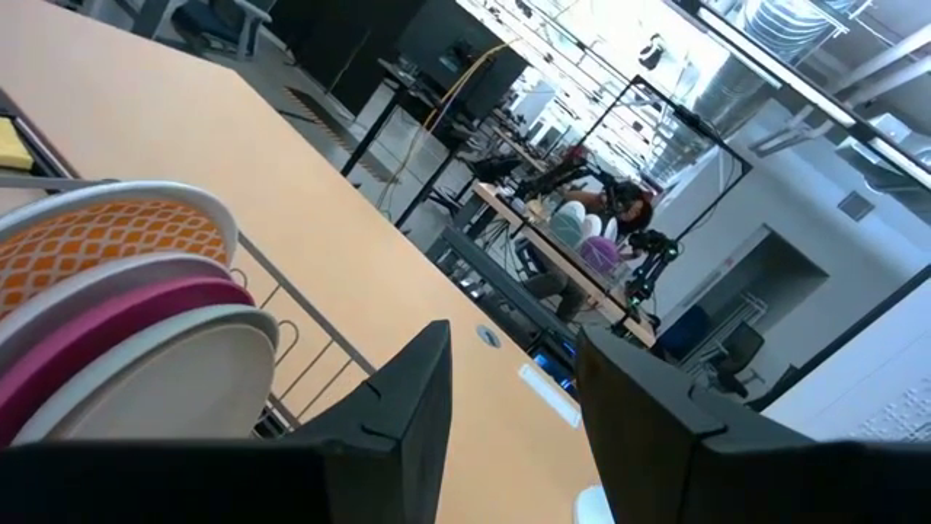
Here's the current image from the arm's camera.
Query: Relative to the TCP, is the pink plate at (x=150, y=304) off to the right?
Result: No.
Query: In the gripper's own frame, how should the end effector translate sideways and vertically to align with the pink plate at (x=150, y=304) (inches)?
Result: 8.2 inches to the left, 2.7 inches down.
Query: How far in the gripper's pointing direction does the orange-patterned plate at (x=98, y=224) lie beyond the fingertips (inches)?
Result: 7.7 inches.
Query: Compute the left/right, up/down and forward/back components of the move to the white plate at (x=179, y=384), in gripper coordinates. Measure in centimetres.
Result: 20.0 centimetres to the left, 12.4 centimetres down, 15.9 centimetres forward.
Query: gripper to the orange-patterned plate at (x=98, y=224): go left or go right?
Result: Left.
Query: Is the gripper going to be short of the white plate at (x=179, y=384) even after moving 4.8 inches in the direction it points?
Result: Yes.
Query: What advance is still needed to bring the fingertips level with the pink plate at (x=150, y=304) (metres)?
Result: 0.163 metres.
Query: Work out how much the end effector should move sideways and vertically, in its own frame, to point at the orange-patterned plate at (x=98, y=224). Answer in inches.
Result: 10.0 inches to the left, 1.1 inches down.
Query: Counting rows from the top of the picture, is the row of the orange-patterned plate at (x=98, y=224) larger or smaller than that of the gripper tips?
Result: Smaller.
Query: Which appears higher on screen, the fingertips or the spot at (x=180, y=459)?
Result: The fingertips.
